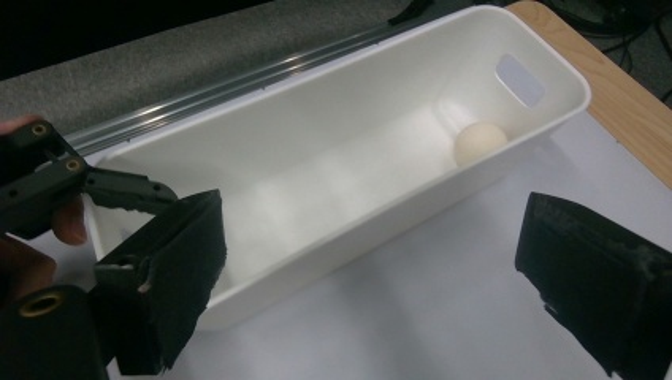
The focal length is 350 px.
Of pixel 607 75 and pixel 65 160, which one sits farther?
pixel 607 75

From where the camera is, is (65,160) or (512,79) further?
(512,79)

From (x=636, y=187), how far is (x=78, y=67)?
153.8 cm

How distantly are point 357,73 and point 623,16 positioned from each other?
1536 mm

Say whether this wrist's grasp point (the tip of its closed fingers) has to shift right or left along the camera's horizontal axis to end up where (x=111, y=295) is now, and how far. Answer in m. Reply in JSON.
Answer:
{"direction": "left", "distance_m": 0.047}

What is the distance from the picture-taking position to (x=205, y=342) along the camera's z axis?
22.9 centimetres

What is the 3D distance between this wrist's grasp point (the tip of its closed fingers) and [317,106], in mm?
135

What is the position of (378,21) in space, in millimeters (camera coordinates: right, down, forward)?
(161, -639, 1302)

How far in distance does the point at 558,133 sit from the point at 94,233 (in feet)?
1.14

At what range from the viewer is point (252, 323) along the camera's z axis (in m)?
0.23

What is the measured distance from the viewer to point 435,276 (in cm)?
24.8

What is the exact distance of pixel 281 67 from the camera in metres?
1.21

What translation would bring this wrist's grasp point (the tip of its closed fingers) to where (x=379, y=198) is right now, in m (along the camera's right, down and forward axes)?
(0.026, 0.001, 0.160)

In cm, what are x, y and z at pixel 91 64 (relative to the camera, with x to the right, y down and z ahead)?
(-86.6, -44.6, 121.2)

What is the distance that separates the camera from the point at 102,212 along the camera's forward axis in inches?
6.79

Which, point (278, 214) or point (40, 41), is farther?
point (40, 41)

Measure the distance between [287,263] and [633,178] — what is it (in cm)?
30.0

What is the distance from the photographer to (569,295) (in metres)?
0.07

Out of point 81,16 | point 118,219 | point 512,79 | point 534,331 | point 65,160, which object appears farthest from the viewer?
point 81,16

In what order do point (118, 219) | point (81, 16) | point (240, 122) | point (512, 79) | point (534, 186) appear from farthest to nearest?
point (81, 16)
point (512, 79)
point (534, 186)
point (240, 122)
point (118, 219)

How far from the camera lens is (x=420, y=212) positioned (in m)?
0.22

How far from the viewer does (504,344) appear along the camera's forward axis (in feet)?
0.75

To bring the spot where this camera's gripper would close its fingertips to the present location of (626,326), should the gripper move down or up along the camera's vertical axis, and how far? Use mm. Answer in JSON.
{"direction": "down", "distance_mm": 18}

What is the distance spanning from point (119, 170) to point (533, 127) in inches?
10.54

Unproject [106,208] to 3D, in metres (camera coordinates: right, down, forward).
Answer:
(-0.115, 0.009, 0.173)

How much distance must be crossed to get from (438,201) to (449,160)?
0.254 ft

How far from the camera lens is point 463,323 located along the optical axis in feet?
0.77
